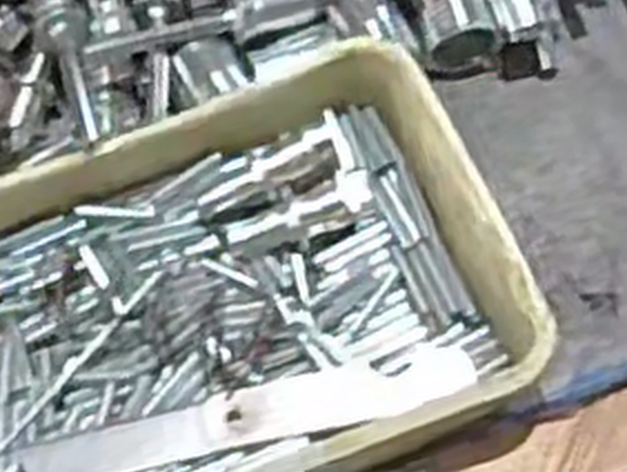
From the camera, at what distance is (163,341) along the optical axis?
423mm

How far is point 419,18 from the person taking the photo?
0.46 metres

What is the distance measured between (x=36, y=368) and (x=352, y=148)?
0.436 ft

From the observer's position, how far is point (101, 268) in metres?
0.43

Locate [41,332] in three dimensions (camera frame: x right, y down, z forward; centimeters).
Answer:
(-9.2, 3.3, 42.6)

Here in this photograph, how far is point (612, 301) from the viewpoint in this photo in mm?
428

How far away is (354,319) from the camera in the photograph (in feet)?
1.39

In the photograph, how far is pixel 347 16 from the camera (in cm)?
46.4

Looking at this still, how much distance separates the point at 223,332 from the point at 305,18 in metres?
0.12

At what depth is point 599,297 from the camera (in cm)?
42.8

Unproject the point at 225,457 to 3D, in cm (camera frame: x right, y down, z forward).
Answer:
(-2.8, 7.0, 40.2)

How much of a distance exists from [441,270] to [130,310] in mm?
107

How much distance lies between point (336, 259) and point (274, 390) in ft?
0.17

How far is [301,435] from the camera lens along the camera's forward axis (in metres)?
0.40

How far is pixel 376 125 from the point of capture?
0.45 metres

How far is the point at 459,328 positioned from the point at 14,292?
6.02 inches

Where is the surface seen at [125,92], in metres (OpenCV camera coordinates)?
(-0.070, -0.053, 0.464)

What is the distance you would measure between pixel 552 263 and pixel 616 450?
6.8 cm
